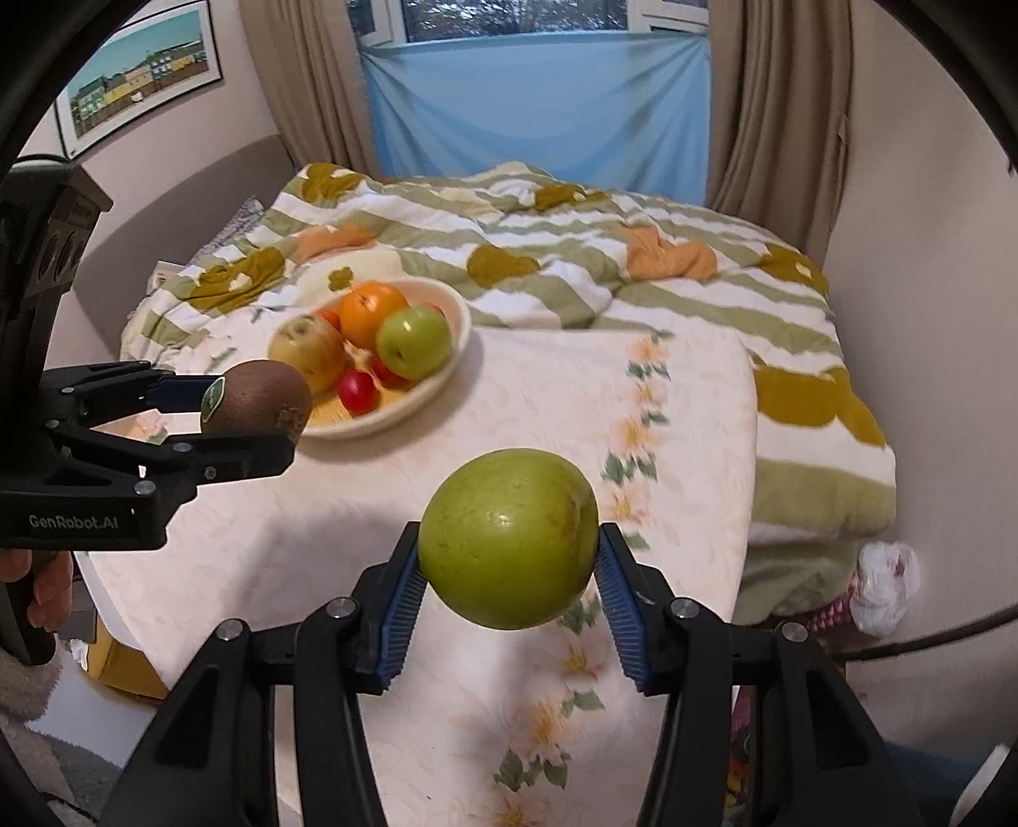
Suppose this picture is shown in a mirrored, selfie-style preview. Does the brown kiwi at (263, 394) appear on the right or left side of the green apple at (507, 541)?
right
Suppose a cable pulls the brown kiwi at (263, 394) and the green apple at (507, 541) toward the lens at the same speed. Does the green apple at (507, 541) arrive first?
yes
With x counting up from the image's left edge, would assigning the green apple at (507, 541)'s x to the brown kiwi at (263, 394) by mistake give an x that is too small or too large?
too large
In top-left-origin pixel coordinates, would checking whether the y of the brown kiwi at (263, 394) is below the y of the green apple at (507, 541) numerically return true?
yes
